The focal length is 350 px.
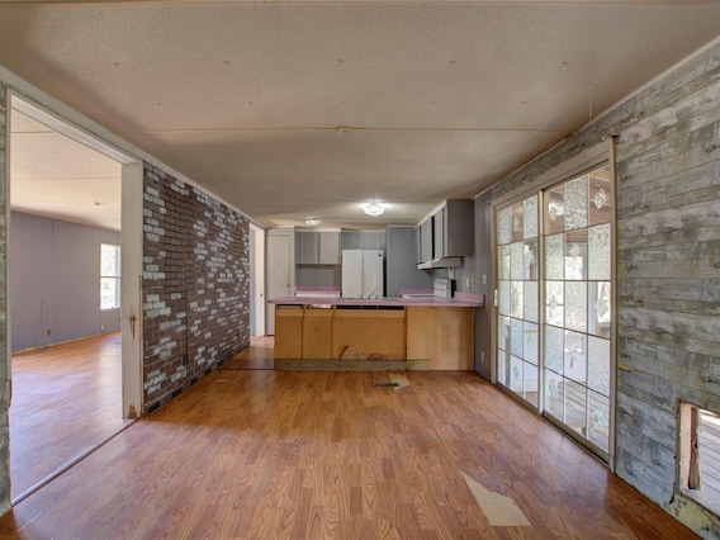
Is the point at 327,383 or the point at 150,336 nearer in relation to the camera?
the point at 150,336

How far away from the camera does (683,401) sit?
1.82m

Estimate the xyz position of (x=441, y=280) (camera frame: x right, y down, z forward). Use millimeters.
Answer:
(1446, 192, 6261)

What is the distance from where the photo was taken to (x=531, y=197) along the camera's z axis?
11.0 feet

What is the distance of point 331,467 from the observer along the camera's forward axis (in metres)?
2.25

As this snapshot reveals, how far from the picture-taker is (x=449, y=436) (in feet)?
8.98

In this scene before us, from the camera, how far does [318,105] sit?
7.21 ft

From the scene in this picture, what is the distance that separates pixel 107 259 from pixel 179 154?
603 centimetres

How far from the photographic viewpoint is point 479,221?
4521mm

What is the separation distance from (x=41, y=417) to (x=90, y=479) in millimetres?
1479

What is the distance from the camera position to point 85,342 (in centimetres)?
641

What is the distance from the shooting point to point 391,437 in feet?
8.82

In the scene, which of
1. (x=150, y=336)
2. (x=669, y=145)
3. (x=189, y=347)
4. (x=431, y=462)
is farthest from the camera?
(x=189, y=347)

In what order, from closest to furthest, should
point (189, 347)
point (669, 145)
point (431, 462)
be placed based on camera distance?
point (669, 145)
point (431, 462)
point (189, 347)

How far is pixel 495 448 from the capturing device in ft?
8.44

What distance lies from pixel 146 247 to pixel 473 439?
3161mm

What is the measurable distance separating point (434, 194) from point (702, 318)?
3158 millimetres

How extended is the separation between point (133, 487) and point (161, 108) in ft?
7.71

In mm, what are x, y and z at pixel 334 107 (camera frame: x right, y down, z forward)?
(-172, -1046, 2215)

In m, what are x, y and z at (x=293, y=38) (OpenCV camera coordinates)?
(-0.31, -1.06, 1.57)

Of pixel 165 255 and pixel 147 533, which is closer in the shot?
pixel 147 533

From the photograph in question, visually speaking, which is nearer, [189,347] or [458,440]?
[458,440]

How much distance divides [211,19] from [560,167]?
2.62m
